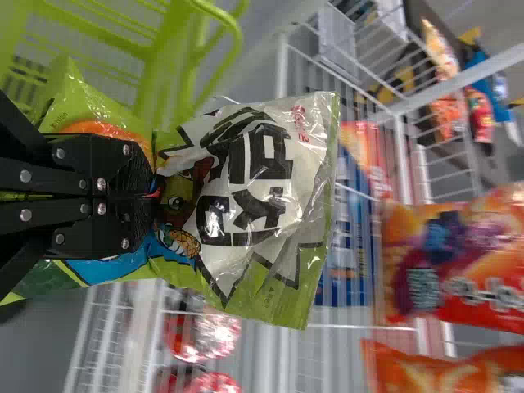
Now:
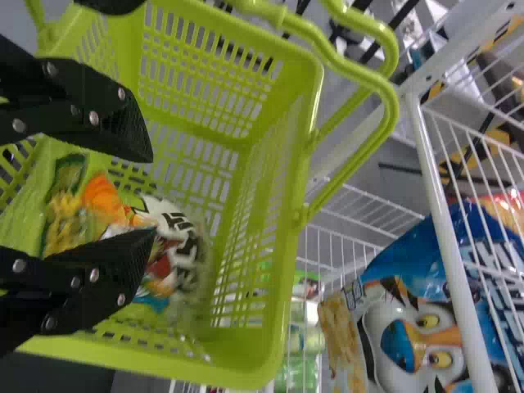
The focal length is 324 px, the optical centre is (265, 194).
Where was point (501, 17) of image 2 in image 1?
out of view
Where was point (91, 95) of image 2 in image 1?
moved
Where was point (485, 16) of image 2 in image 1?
out of view
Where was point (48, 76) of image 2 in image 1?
on the gripper
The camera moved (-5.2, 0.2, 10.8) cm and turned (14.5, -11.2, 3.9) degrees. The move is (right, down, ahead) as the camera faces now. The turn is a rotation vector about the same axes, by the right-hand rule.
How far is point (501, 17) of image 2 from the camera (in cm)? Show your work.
Match in image 1: out of view, so can't triangulate
Depth ≈ 25.1 cm
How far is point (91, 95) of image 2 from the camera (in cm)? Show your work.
Match in image 1: it moved, so can't triangulate
Depth ≈ 13.1 cm
